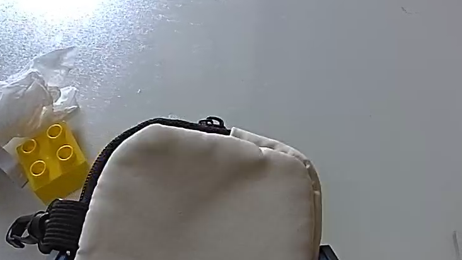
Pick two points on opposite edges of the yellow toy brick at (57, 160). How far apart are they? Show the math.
Actual span ≈ 3.1 cm
Edges: (26, 177), (81, 148)
Span in the image = sqrt((81 - 26)^2 + (177 - 148)^2) = 62 px
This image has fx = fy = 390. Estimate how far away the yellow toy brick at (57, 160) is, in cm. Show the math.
Distance from the camera = focal length * actual span / span in the image = 390 * 3.1 / 62 = 19.5 cm
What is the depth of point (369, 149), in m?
0.20
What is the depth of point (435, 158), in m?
0.20
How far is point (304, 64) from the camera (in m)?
0.24
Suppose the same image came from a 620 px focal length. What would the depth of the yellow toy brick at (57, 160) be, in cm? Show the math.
Distance from the camera = focal length * actual span / span in the image = 620 * 3.1 / 62 = 31.0 cm
